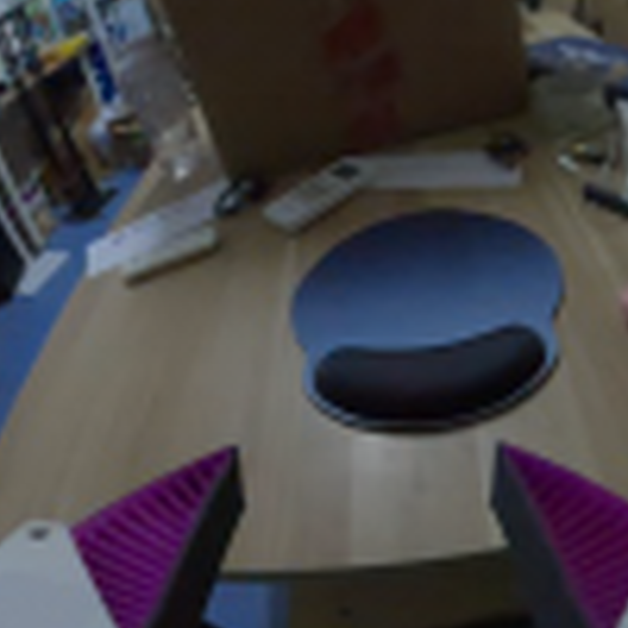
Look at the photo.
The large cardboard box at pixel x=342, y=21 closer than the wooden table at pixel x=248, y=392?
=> nope
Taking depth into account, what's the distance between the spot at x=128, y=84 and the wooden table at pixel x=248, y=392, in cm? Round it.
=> 50 centimeters
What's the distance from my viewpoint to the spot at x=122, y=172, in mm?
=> 2981 millimeters
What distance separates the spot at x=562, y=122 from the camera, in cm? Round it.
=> 57 centimeters
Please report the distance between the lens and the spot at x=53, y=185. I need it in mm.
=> 2708 millimeters
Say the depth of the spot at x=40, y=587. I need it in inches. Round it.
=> 3 inches
